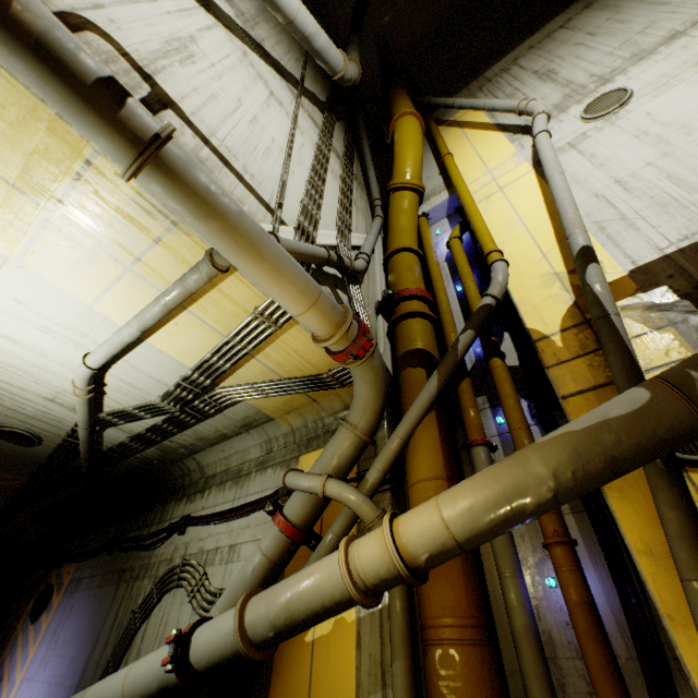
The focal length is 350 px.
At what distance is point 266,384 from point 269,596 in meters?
3.00

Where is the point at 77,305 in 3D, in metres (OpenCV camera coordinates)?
(-3.72, -0.59, 4.79)

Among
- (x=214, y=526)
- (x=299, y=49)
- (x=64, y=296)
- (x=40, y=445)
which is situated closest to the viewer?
(x=64, y=296)

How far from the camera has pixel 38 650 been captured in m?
8.14

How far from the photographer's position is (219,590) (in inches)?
221

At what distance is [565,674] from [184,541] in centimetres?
664

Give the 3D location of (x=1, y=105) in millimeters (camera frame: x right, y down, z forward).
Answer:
(-3073, -2157, 3088)

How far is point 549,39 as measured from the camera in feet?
32.3

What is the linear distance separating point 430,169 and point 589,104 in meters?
3.81

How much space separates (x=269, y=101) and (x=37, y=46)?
5.36 m

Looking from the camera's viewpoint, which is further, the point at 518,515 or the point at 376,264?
the point at 376,264

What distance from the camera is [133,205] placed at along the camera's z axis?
3.73 meters

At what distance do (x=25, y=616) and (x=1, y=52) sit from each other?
44.1 ft

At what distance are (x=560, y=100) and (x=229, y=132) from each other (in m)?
7.35

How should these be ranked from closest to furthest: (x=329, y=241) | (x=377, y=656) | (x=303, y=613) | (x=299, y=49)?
(x=303, y=613)
(x=377, y=656)
(x=329, y=241)
(x=299, y=49)

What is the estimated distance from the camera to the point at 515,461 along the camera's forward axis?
291cm

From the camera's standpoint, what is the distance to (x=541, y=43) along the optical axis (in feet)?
32.9

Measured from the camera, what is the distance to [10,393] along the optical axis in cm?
636

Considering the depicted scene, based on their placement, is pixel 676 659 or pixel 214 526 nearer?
pixel 676 659

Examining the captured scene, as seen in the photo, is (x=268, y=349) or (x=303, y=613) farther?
(x=268, y=349)

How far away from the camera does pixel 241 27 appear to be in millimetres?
7312

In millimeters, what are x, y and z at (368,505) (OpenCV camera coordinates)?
(234, 1922, 4285)

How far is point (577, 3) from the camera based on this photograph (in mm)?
10031
